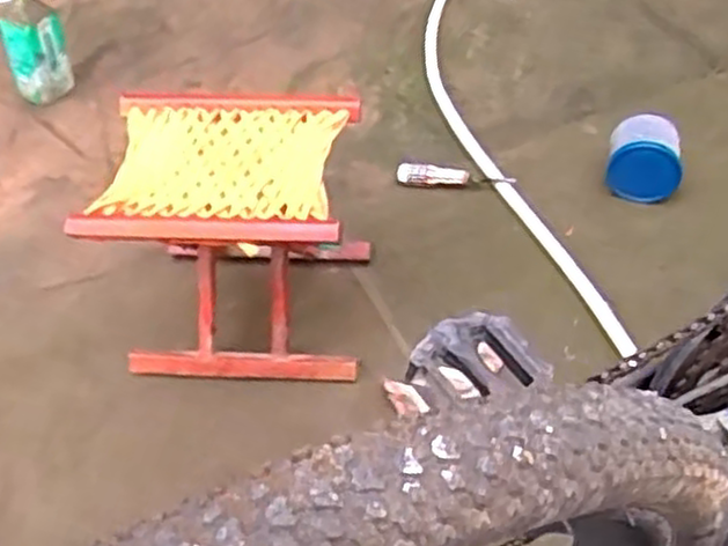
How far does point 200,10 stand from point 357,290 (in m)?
0.821

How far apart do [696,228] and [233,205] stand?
71.7 centimetres

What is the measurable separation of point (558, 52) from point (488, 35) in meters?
0.140

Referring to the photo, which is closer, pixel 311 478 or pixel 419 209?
pixel 311 478

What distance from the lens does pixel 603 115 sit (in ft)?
4.905

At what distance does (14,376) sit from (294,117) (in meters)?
0.552

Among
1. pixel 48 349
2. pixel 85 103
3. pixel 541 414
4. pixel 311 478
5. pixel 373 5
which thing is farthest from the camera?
pixel 373 5

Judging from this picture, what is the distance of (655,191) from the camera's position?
133.7 cm

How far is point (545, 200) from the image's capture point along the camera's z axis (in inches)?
53.70

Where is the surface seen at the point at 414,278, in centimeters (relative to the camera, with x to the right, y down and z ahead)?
(8.1, 0.8, 135.4)

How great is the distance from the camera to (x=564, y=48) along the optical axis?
5.430 ft

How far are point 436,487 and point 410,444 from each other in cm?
1.6

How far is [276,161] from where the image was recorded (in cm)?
106.3

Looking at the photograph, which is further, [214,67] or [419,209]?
[214,67]

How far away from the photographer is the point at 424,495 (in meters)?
0.257

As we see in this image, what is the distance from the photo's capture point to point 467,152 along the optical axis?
144.8cm

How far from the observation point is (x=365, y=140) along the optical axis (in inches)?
58.84

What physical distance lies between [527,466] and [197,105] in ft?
3.092

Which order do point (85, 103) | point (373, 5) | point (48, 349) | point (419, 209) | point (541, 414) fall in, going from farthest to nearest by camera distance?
point (373, 5)
point (85, 103)
point (419, 209)
point (48, 349)
point (541, 414)

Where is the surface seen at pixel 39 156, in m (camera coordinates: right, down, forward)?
(-0.569, -0.205, 1.543)

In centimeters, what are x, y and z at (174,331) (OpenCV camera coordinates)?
(-27.4, 8.5, 125.9)

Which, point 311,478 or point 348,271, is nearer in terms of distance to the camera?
point 311,478

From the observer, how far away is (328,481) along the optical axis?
0.254 meters
